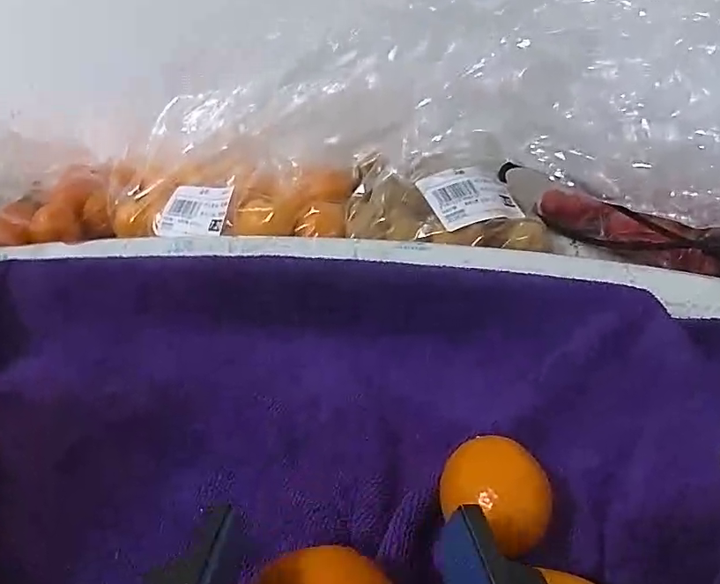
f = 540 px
the point at [623, 572] observed depth (centimeters) = 12.0
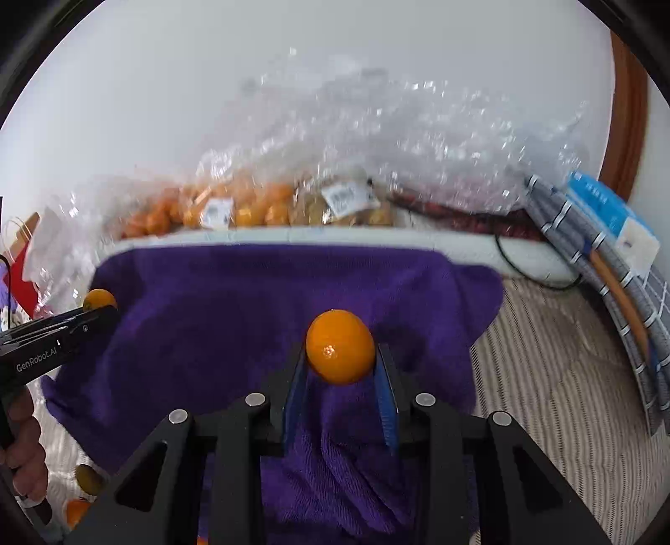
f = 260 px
the point at [328, 345] observed depth (centimeters) = 10.7
